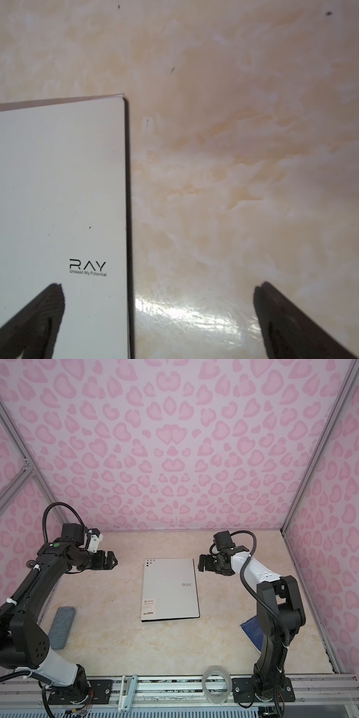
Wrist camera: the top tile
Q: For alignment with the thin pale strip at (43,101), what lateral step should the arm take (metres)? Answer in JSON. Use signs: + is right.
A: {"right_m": -0.125}
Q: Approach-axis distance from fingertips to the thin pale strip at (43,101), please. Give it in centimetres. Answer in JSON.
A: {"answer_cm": 17.7}
